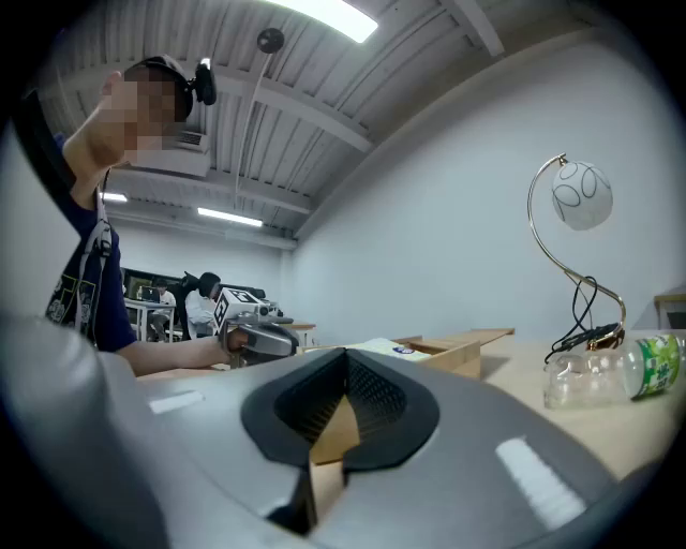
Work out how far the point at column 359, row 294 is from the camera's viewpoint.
1.72 meters.
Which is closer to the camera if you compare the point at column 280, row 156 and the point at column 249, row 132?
The point at column 249, row 132.
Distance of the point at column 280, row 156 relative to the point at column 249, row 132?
0.57 meters.
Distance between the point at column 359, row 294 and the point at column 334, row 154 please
1.97 meters.
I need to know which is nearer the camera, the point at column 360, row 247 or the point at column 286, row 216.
The point at column 360, row 247.
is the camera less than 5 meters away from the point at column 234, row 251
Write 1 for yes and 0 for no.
1
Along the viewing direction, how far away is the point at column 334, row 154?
2.03 meters.
